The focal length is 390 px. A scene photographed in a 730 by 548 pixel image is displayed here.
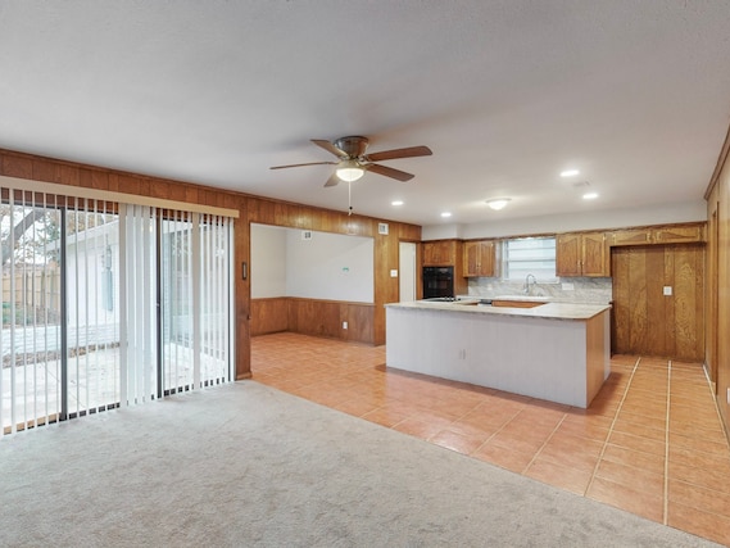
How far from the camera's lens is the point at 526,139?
2.93m

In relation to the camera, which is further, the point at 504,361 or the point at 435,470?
the point at 504,361

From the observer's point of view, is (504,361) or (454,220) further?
(454,220)

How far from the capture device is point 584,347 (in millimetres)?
3790

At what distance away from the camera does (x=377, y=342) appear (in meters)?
7.08

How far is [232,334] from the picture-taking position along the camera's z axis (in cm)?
474

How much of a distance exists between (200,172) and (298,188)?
109cm

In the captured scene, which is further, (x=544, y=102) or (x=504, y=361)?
(x=504, y=361)

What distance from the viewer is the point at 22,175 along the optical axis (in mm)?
3262

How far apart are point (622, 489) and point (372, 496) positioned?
1529 mm

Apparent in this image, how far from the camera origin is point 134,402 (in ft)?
12.8

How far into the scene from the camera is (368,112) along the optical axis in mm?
2439

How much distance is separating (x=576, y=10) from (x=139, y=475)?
11.4 feet

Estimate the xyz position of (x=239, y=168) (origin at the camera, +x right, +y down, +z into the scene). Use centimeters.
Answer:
(-122, -102, 377)

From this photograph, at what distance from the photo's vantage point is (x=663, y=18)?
5.09ft

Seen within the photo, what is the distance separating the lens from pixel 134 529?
2040 millimetres

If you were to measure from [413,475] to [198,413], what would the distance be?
221 centimetres

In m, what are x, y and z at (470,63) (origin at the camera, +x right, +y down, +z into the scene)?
(0.51, -1.02, 1.87)

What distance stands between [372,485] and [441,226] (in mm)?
6026

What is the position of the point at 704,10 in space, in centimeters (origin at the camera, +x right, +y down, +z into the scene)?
(133, -103, 150)

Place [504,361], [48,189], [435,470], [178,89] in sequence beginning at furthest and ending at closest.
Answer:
1. [504,361]
2. [48,189]
3. [435,470]
4. [178,89]

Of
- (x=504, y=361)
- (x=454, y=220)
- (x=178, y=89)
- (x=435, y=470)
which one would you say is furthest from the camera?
(x=454, y=220)

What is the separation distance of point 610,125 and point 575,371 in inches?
92.1
